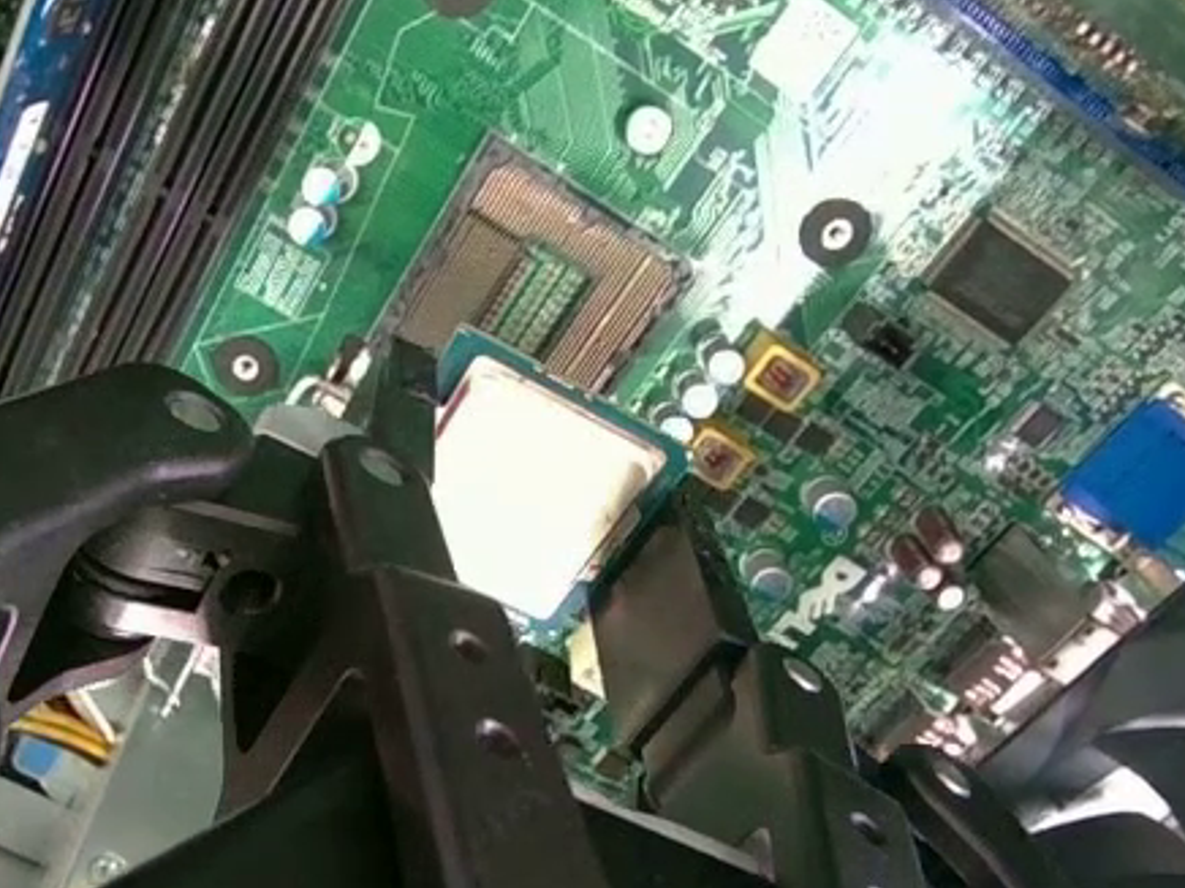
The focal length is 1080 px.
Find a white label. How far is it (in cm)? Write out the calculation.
Location: (814, 33)
Opposite edges: (773, 24), (832, 68)
Size in pixels = sqrt((832 - 773)**2 + (68 - 24)**2) = 74 px
Actual size ~ 1.2 cm
Distance = focal length * actual size / size in pixels = 1080 * 1.2 / 74 = 17.5 cm
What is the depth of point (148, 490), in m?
0.10
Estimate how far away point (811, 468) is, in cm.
20.5
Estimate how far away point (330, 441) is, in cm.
11.5
